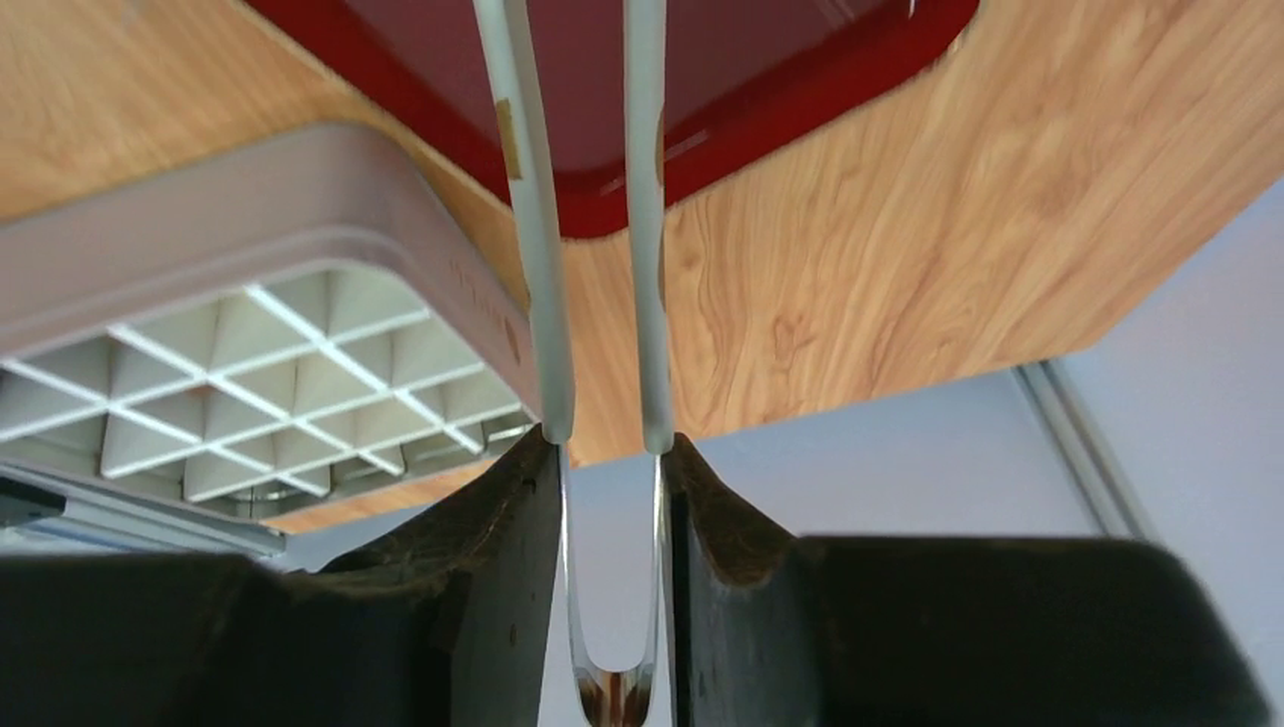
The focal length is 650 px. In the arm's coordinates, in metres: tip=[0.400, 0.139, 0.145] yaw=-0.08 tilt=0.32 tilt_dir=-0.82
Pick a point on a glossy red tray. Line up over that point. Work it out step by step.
Glossy red tray: pixel (777, 64)
Spot straight below the gripper: (524, 75)
Gap right in the image ≈ 0.085 m
Gap up in the image ≈ -0.010 m
Image right, in the arm's axes = (cos(yaw), sin(yaw)) = (cos(-0.08), sin(-0.08)) = (0.997, -0.080)
Image up, in the arm's axes = (-sin(yaw), cos(yaw)) = (0.080, 0.997)
Move = gap right × image right + gap up × image up = 0.085 × (0.997, -0.080) + (-0.010) × (0.080, 0.997) = (0.084, -0.017) m
Target = tip + move = (0.400, 0.139) + (0.084, -0.017) = (0.484, 0.122) m
Distance to move = √(0.084² + (-0.017)²) = 0.086 m
Already lined up (within 0.02 m)? 0.086 ≥ 0.02, so no
